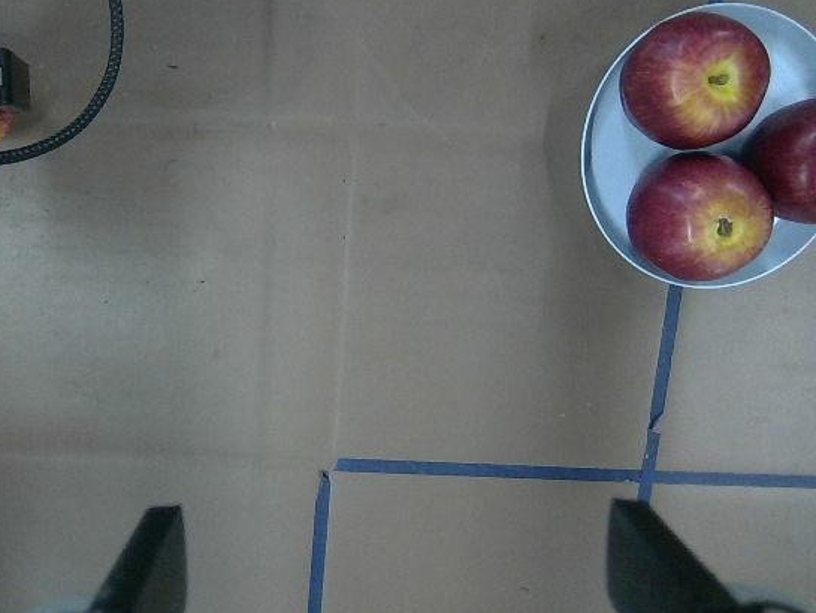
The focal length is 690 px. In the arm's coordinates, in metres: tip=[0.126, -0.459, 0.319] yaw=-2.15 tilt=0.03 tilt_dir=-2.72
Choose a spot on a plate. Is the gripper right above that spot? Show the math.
Plate: pixel (595, 135)
Spot straight below the gripper: (346, 303)
Offset right in the image ~ 0.166 m
Offset up in the image ~ 0.110 m
Image right, in the arm's axes = (cos(yaw), sin(yaw)) = (cos(-2.15), sin(-2.15)) = (-0.547, -0.837)
Image up, in the arm's axes = (-sin(yaw), cos(yaw)) = (0.837, -0.547)
Move = offset right * image right + offset up * image up = 0.166 * (-0.547, -0.837) + 0.110 * (0.837, -0.547) = (0.001, -0.199) m
Target = tip + move = (0.126, -0.459) + (0.001, -0.199) = (0.127, -0.658) m
Length of the move = sqrt(0.001**2 + (-0.199)**2) = 0.199 m
Lined up (within 0.02 m)? 0.199 >= 0.02, so no
